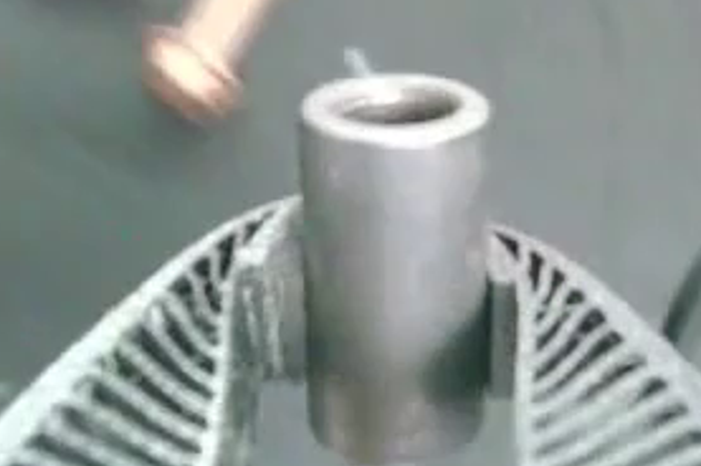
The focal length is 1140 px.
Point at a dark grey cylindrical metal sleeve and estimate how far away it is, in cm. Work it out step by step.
Location: (393, 165)
Opposite edges: (394, 77), (394, 464)
Apparent size = 464 - 77 = 387 px
Physical size ≈ 3.9 cm
Distance = focal length * physical size / apparent size = 1140 * 3.9 / 387 = 11.5 cm
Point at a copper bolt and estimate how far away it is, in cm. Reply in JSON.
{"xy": [191, 54], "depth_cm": 28.3}
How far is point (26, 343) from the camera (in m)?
0.256
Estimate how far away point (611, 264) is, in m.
0.266
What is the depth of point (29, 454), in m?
0.086
